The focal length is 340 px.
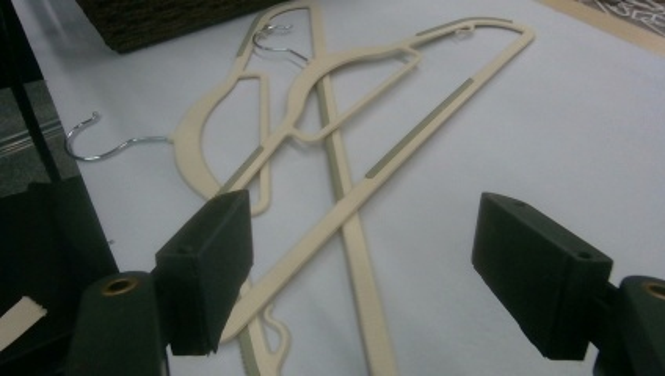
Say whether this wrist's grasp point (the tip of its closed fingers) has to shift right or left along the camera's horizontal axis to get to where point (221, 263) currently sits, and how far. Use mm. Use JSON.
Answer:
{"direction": "left", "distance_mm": 34}

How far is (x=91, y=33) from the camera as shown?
346 mm

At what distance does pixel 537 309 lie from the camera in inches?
2.95

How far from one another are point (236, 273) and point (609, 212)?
25.2 cm

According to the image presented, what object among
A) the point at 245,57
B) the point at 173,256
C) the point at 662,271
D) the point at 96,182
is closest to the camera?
the point at 173,256

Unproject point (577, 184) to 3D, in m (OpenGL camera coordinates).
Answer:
(0.174, 0.003, -0.240)

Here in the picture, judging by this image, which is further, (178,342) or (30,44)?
(30,44)

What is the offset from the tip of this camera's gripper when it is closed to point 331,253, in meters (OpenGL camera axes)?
(-0.009, -0.033, -0.094)

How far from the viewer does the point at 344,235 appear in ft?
0.694

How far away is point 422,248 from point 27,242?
0.319 meters

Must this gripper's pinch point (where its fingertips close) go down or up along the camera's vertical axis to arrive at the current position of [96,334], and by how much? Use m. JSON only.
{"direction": "down", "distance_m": 0.016}

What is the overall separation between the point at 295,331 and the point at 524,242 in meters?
0.135

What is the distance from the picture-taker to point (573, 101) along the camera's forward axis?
0.293 meters

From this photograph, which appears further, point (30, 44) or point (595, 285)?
point (30, 44)

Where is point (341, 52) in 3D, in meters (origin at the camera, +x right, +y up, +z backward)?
(0.009, 0.130, -0.325)

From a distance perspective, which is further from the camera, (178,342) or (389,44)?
(389,44)

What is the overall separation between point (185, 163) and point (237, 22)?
199 mm

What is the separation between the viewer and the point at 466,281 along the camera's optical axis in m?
0.197

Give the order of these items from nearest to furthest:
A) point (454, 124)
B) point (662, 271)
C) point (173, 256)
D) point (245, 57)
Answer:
1. point (173, 256)
2. point (662, 271)
3. point (454, 124)
4. point (245, 57)

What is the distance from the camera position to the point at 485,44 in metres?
0.344

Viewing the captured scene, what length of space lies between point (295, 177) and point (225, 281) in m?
0.164

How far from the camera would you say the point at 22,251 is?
0.904ft

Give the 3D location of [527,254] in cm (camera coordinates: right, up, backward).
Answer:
(4.5, -1.5, -7.8)

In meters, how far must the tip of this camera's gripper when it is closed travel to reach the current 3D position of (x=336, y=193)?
0.121

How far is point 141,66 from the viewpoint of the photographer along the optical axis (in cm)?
31.5

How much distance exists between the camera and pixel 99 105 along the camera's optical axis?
0.282m

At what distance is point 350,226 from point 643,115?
27.0 centimetres
